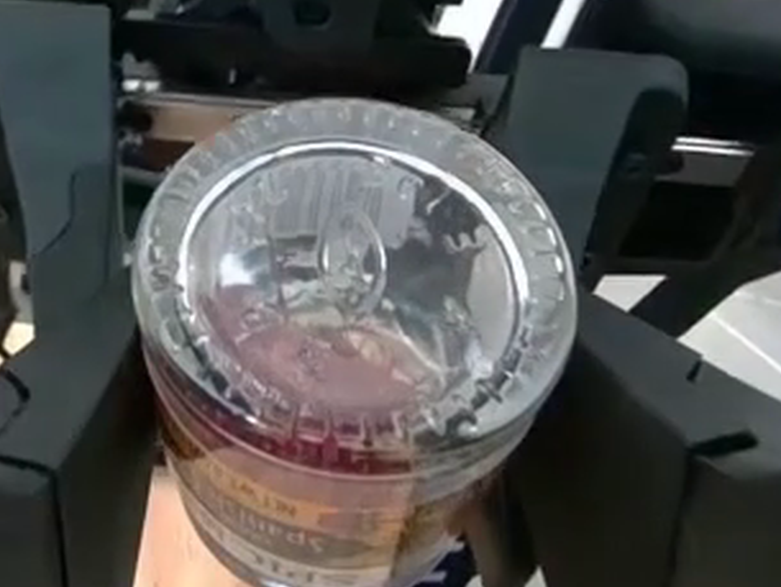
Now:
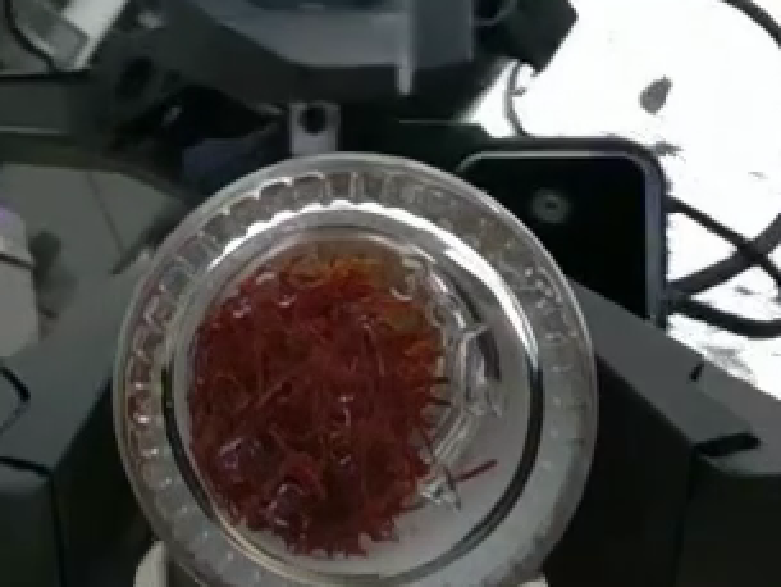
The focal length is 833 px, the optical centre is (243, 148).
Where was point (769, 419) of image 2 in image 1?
on the gripper
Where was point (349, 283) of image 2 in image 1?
moved
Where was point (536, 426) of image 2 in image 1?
on the gripper
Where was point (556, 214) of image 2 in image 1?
moved
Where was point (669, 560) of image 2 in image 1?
on the gripper
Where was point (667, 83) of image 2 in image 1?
out of view
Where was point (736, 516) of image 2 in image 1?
on the gripper
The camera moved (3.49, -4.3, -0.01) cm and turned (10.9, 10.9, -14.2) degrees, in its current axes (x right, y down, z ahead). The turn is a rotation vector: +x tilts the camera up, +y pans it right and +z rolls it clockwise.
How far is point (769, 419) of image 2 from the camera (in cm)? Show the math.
Match in image 1: it moves with the camera, so can't triangulate
Depth ≈ 6.4 cm
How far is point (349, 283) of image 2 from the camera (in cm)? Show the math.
Match in image 1: it moved, so can't triangulate
Depth ≈ 7.8 cm
